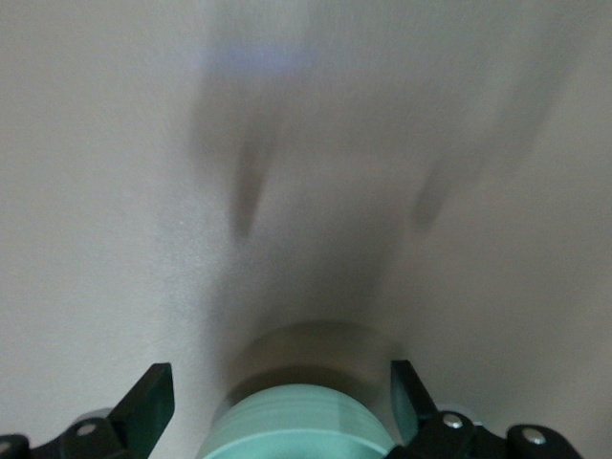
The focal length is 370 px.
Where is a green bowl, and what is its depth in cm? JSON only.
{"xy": [296, 421], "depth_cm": 17.5}
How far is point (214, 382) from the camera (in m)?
0.238
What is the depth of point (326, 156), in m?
0.177
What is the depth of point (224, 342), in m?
0.224
